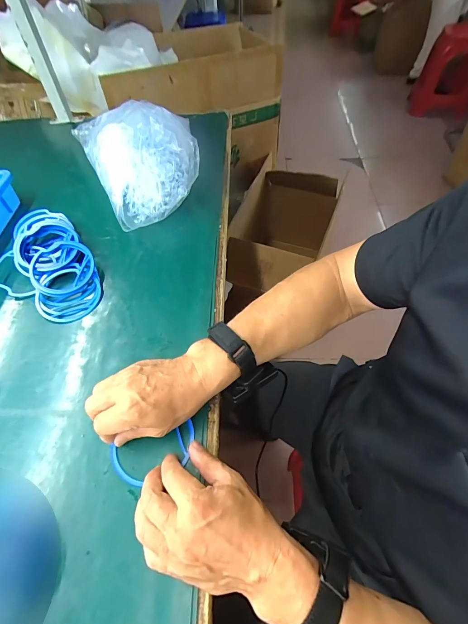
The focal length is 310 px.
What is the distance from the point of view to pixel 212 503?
10.80 inches

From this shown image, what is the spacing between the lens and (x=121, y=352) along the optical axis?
1.404 ft

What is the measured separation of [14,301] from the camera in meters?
0.485

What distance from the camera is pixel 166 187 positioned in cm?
55.7

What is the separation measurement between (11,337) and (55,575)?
305 millimetres

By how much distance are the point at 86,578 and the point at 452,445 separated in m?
0.338

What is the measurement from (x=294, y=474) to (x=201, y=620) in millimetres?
792

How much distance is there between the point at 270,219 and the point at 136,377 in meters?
1.319

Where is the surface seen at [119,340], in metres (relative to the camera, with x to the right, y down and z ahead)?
(-0.161, 0.040, 0.440)

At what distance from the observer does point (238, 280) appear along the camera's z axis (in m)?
1.052

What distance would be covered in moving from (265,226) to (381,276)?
1.279 m

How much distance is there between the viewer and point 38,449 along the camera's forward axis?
360 mm

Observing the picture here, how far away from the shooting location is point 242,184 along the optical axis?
1284 mm

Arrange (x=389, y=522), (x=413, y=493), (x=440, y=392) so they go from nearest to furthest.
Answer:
(x=440, y=392) → (x=413, y=493) → (x=389, y=522)

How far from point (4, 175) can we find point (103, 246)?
0.244m

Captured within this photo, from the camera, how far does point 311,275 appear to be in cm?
36.8

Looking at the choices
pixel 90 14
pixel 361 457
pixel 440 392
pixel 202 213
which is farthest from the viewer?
pixel 90 14

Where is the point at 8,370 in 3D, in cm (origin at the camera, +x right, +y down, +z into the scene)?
(-30.1, 7.8, 41.9)

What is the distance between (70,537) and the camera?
1.022 feet

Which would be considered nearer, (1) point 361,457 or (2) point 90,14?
(1) point 361,457

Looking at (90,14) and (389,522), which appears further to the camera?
(90,14)

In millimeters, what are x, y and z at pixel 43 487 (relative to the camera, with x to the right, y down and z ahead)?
(-206, 189, 338)

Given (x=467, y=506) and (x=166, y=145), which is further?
(x=166, y=145)
